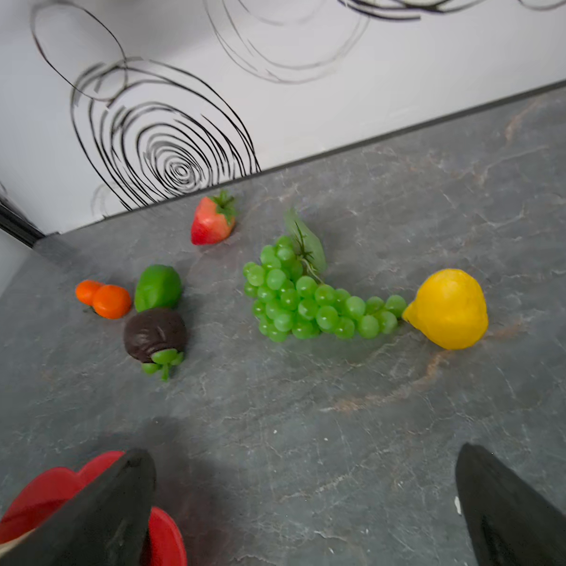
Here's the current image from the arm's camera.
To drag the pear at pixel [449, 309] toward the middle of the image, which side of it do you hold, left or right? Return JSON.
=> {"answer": "left"}
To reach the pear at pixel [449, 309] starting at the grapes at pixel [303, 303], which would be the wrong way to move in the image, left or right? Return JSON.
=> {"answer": "left"}
